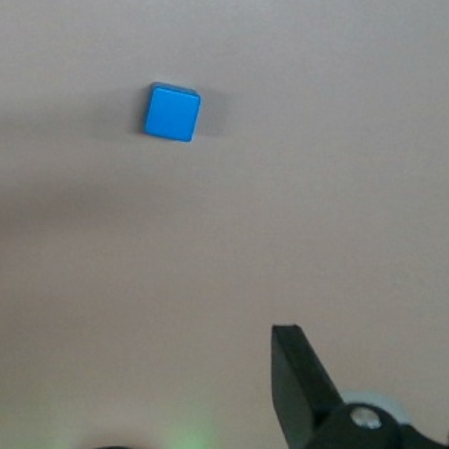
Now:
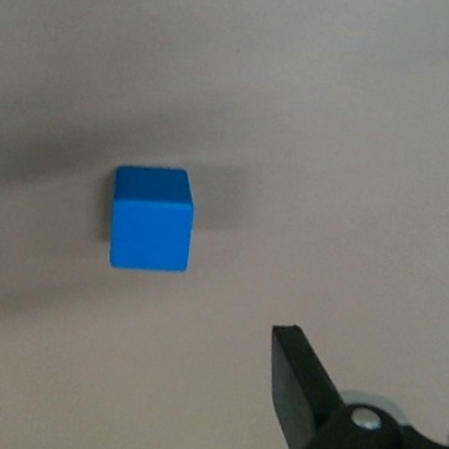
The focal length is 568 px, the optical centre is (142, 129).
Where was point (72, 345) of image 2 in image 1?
[98, 212]
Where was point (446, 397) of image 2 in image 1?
[349, 293]
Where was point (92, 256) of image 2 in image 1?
[124, 144]
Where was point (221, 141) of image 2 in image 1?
[217, 74]
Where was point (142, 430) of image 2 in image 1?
[134, 293]
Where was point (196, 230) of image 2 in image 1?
[194, 134]
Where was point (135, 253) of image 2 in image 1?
[159, 126]
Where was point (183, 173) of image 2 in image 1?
[192, 91]
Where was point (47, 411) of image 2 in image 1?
[69, 267]
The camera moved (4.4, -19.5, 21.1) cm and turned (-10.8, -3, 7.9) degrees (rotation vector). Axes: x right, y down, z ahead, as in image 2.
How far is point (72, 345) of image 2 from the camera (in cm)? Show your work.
Match in image 1: (98, 212)
Lens distortion: small
Without the rotation = (98, 212) rotated by (10.8, 3, -7.9) degrees = (132, 108)
Shift in y = 108 - 345 = -237 px
Pixels from centre = 108 - 129 = -21 px
Depth = (focal length * move down - pixels from centre * move ahead) / shift = (568 * (-19.5) - (-21) * 21.1) / (-237) = (-11076 - (-443.1)) / (-237) = -10632.9 / (-237) = 44.9 cm
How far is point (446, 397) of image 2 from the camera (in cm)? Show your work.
Match in image 1: (349, 293)
Lens distortion: small
Without the rotation = (349, 293) rotated by (10.8, 3, -7.9) degrees = (390, 153)
Shift in y = 153 - 397 = -244 px
Pixels from centre = 153 - 129 = 24 px
Depth = (focal length * move down - pixels from centre * move ahead) / shift = (568 * (-19.5) - 24 * 21.1) / (-244) = (-11076 - 506.4) / (-244) = -11582.4 / (-244) = 47.5 cm
